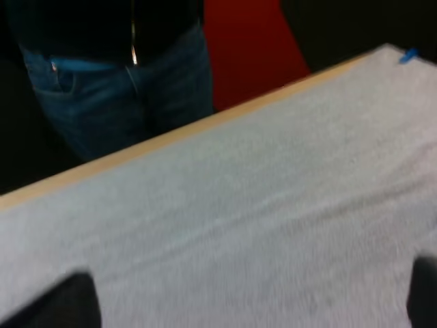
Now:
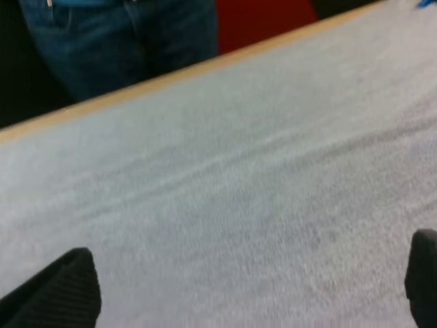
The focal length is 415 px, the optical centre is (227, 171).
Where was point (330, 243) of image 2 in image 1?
[327, 309]
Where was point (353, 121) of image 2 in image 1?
[343, 183]
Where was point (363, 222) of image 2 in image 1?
[356, 287]
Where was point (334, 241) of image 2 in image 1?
[330, 306]
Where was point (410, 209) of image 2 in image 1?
[398, 273]
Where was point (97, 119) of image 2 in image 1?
[102, 180]
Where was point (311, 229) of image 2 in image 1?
[309, 294]
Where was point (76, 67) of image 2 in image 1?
[80, 128]
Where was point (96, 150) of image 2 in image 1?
[102, 213]
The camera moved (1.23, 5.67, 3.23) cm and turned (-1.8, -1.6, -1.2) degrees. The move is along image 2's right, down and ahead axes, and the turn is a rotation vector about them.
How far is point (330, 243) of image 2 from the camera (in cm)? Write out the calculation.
Same point in image 1: (327, 309)
Lens distortion: small
Corrected for the turn = (327, 309) rotated by (1.8, 1.6, 1.2) degrees = (336, 298)
Disparity in y = 298 − 243 = 55 px
Pixels from centre = 298 − 171 = 127 px
Depth = (focal length × move down − pixels from centre × move ahead) / disparity = (415 × 5.67 − 127 × 3.23) / 55 = (2353.05 − 410.21) / 55 = 1942.84 / 55 = 35.3 cm
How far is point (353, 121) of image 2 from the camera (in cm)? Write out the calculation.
Same point in image 1: (343, 183)
Lens distortion: small
Corrected for the turn = (343, 183) rotated by (1.8, 1.6, 1.2) degrees = (355, 173)
Disparity in y = 173 − 121 = 52 px
Pixels from centre = 173 − 171 = 2 px
Depth = (focal length × move down − pixels from centre × move ahead) / disparity = (415 × 5.67 − 2 × 3.23) / 52 = (2353.05 − 6.46) / 52 = 2346.59 / 52 = 45.1 cm
